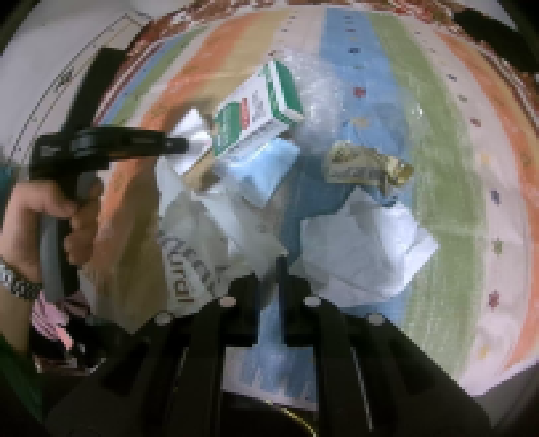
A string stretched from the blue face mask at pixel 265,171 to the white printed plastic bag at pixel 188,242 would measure 4.2 inches.
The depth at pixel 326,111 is 6.5 inches.
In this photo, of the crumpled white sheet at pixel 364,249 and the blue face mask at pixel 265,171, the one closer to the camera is the crumpled white sheet.
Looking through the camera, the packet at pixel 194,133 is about 8.8 inches away.
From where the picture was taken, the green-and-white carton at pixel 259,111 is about 6.4 inches away.
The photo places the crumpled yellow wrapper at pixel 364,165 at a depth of 6.1 inches.
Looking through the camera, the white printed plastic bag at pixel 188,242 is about 4.3 inches away.
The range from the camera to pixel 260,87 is 6.5 inches.
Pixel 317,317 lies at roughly 2.7 inches from the camera.
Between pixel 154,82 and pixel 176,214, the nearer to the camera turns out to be pixel 176,214.
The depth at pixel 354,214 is 6.6 inches.
